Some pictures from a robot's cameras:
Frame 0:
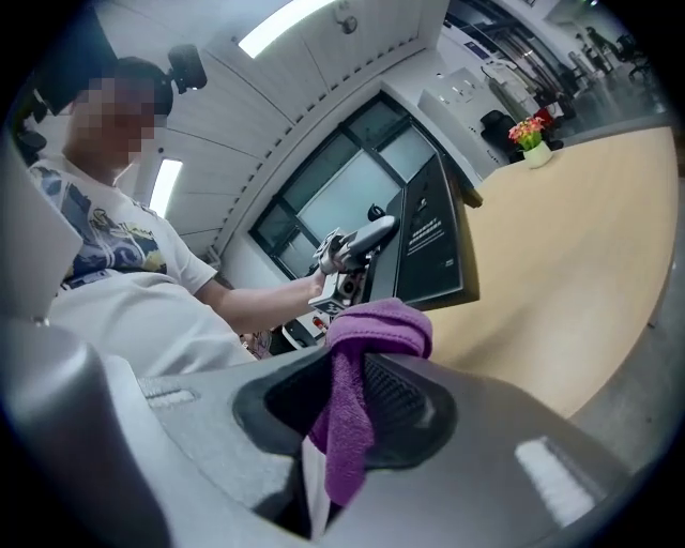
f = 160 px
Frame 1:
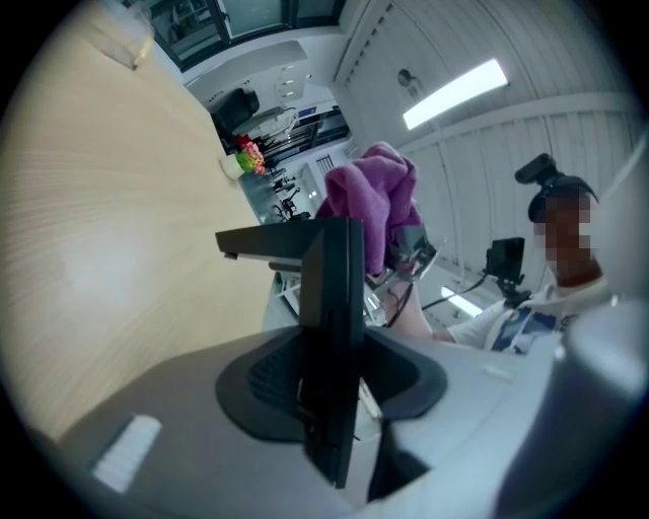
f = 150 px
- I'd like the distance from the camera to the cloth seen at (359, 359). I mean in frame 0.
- approx. 9.8 cm
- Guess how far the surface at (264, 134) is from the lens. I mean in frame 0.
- approx. 161.3 cm
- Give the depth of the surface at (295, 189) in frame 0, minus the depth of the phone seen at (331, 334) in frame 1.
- 251.4 cm
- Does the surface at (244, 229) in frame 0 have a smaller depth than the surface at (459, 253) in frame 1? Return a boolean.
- false
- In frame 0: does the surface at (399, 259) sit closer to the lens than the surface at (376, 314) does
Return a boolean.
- false
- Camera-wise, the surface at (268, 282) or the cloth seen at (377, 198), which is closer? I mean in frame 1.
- the cloth seen at (377, 198)
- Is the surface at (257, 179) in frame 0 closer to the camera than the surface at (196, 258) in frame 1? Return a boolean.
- false
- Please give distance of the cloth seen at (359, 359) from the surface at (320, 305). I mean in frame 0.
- approx. 16.5 cm
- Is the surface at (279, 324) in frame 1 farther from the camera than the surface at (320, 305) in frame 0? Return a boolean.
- true
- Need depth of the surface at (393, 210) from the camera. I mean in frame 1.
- approx. 13.2 cm
